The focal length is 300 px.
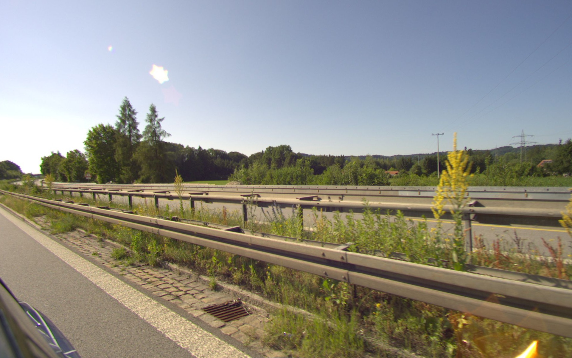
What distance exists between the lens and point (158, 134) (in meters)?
46.8

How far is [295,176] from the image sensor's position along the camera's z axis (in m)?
22.8

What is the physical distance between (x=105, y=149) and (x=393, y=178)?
55.9 metres

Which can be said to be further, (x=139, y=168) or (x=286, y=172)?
(x=139, y=168)

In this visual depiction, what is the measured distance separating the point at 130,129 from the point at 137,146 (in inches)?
117

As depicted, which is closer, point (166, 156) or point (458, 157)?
point (458, 157)

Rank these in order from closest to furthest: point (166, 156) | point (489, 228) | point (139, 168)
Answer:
1. point (489, 228)
2. point (166, 156)
3. point (139, 168)

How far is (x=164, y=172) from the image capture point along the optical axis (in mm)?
45795

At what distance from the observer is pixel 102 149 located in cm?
5565

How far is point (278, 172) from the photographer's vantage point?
24.2m

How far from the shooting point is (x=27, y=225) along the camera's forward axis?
10720mm

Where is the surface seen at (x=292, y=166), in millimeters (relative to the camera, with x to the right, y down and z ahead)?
(838, -900, 23831)

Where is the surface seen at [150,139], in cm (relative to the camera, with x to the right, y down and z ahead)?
(-2003, -577, 4539)

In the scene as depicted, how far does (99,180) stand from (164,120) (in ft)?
85.3

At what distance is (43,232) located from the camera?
9.07 m

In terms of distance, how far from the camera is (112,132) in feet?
189

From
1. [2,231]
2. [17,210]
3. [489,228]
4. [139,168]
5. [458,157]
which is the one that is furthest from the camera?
[139,168]

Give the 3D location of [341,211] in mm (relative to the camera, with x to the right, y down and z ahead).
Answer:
(851, 462, 4190)

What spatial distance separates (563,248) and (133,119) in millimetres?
58445

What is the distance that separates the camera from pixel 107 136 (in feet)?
185

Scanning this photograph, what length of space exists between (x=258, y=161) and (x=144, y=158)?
927 inches

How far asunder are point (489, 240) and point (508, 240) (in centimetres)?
17

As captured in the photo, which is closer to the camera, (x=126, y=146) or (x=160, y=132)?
(x=160, y=132)
